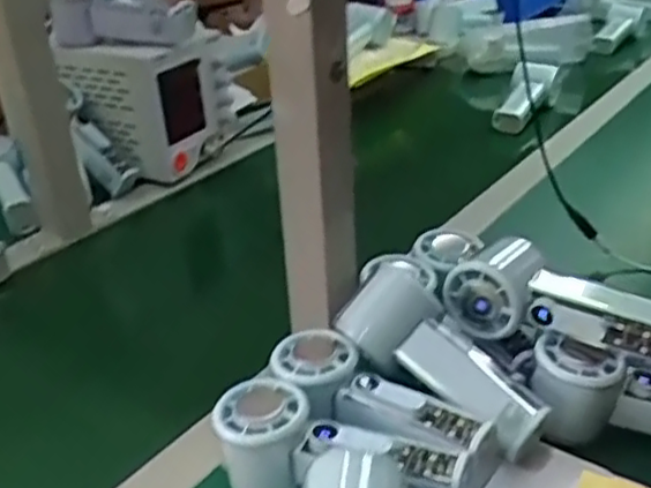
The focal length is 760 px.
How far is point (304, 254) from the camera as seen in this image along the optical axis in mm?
555

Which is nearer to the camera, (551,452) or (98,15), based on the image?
(551,452)

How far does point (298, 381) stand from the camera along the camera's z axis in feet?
1.560

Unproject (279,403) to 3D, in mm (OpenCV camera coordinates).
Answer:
(-28, 97, 461)

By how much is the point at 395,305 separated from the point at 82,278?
1.604 feet

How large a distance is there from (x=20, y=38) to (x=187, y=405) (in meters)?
0.457

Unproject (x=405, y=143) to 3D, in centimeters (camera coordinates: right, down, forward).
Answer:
(13.1, -16.3, 123.4)

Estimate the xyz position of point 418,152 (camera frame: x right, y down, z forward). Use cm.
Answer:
(15.1, -14.8, 123.0)

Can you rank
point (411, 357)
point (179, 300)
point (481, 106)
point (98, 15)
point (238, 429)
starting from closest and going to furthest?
point (238, 429), point (411, 357), point (98, 15), point (179, 300), point (481, 106)

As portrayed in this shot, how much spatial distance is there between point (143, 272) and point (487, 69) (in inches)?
23.85

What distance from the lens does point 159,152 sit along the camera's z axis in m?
0.855

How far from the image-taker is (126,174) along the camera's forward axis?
834 mm

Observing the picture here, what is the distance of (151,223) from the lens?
0.895 m

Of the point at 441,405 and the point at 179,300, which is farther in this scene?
the point at 179,300

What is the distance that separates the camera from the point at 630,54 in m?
1.331

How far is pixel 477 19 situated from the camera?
128.7 centimetres

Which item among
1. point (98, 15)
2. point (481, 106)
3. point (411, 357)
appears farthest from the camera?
point (481, 106)

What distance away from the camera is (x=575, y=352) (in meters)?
0.498

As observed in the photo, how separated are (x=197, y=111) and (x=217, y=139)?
5.8 cm

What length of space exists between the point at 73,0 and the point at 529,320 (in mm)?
603

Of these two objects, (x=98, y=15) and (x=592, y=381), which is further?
(x=98, y=15)

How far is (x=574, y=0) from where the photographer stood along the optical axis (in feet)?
4.704

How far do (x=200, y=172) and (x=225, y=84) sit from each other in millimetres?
107
